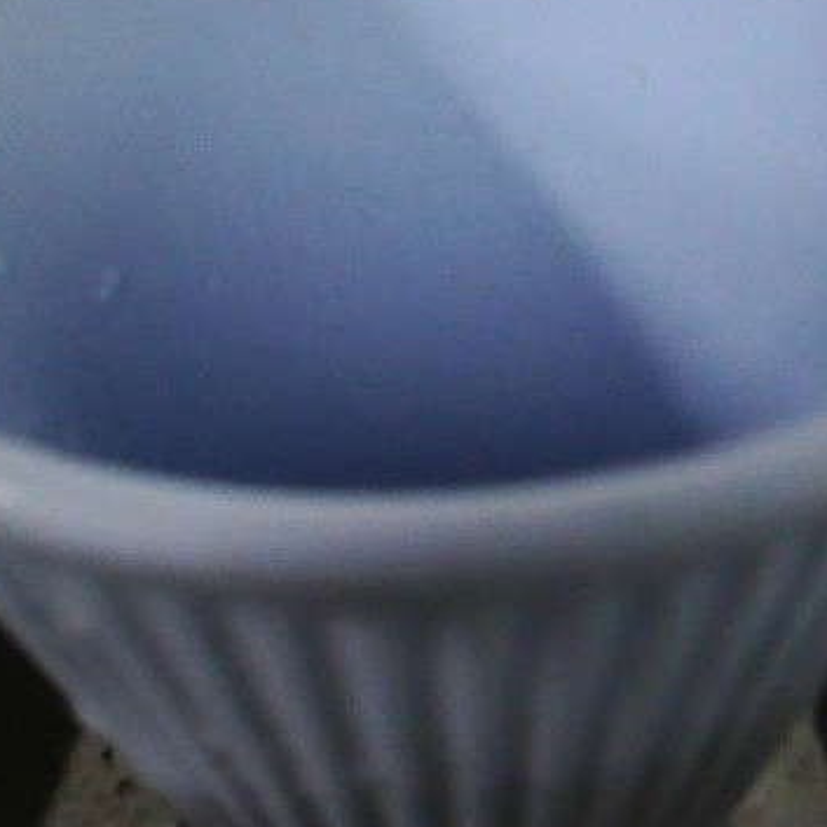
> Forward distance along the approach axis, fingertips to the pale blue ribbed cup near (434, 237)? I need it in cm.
Approximately 1.8 cm
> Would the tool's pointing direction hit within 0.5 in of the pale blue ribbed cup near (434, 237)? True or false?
False
